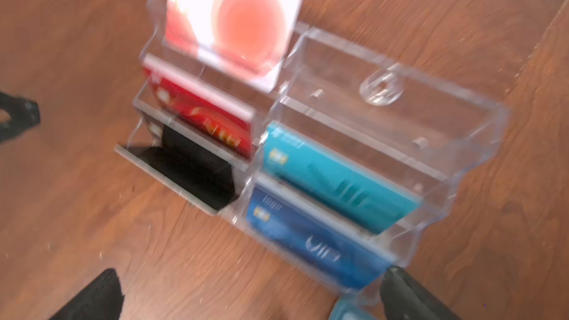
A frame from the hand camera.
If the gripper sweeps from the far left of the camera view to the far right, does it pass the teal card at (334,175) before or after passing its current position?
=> after
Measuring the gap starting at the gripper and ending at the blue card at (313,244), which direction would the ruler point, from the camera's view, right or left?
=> right
